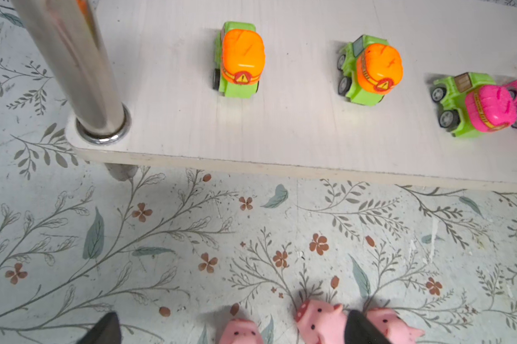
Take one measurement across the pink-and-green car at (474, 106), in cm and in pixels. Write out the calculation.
True span ≈ 4.3 cm
Opposite edges: (465, 73), (482, 133)
Span in the image = √((482 - 465)² + (133 - 73)²) = 62 px
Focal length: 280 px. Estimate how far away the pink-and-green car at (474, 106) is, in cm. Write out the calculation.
Distance from the camera = focal length × true span / span in the image = 280 × 4.3 / 62 = 19.4 cm
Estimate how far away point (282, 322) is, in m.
0.206
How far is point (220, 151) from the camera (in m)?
0.176
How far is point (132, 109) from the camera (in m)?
0.176
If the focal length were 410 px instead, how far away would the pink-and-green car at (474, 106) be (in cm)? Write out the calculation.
Distance from the camera = focal length × true span / span in the image = 410 × 4.3 / 62 = 28.4 cm
